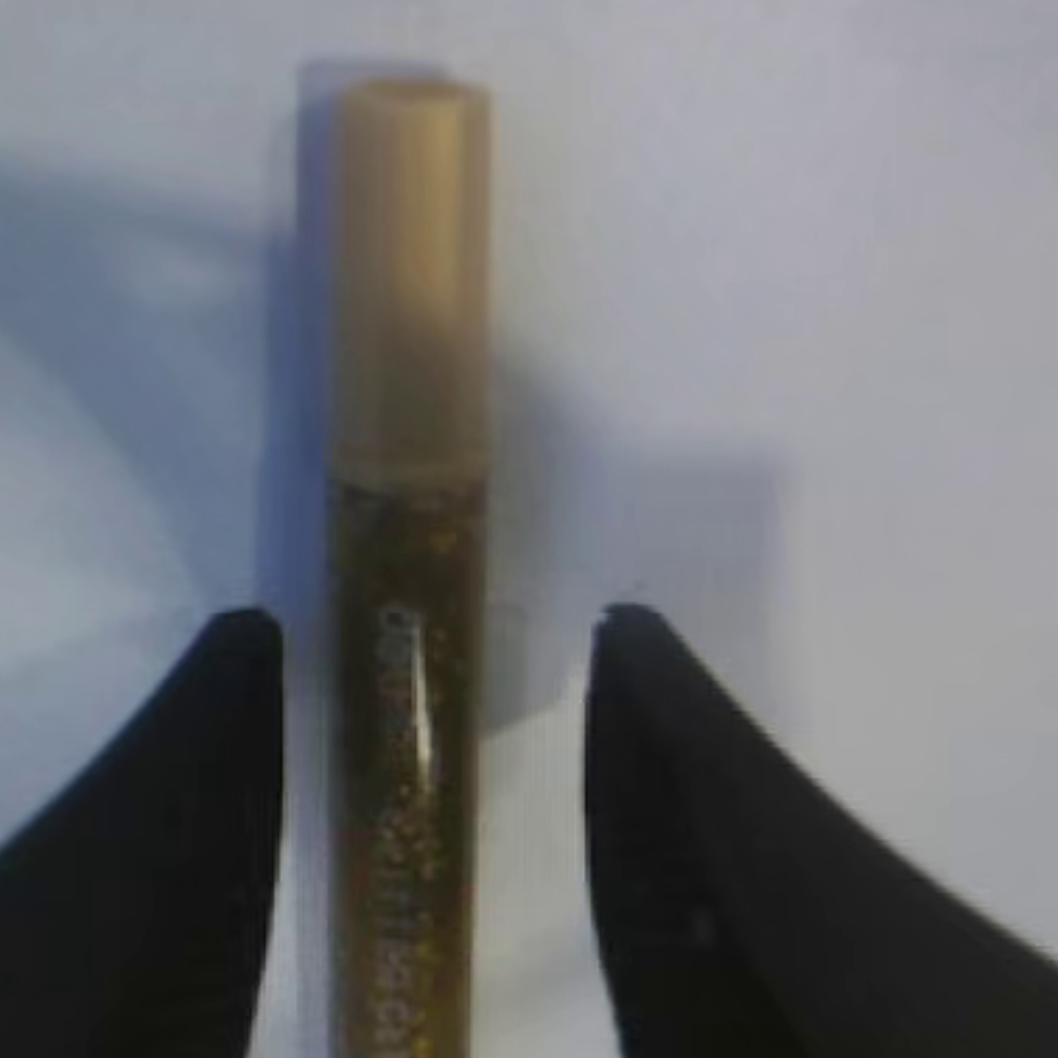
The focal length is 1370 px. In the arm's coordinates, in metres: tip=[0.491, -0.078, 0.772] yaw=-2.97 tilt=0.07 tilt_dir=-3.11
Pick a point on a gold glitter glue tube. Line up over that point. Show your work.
Gold glitter glue tube: at (404, 558)
Spot straight below the gripper: (439, 704)
Gap right in the image ≈ -0.003 m
Gap up in the image ≈ 0.018 m
Image right, in the arm's axes = (cos(yaw), sin(yaw)) = (cos(-2.97), sin(-2.97)) = (-0.985, -0.171)
Image up, in the arm's axes = (-sin(yaw), cos(yaw)) = (0.171, -0.985)
Move = gap right × image right + gap up × image up = -0.003 × (-0.985, -0.171) + 0.018 × (0.171, -0.985) = (0.006, -0.017) m
Goal = tip + move = (0.491, -0.078) + (0.006, -0.017) = (0.497, -0.095) m
Distance to move = √(0.006² + (-0.017)²) = 0.018 m
Lined up before moving (within 0.02 m)? 0.018 < 0.02, so yes
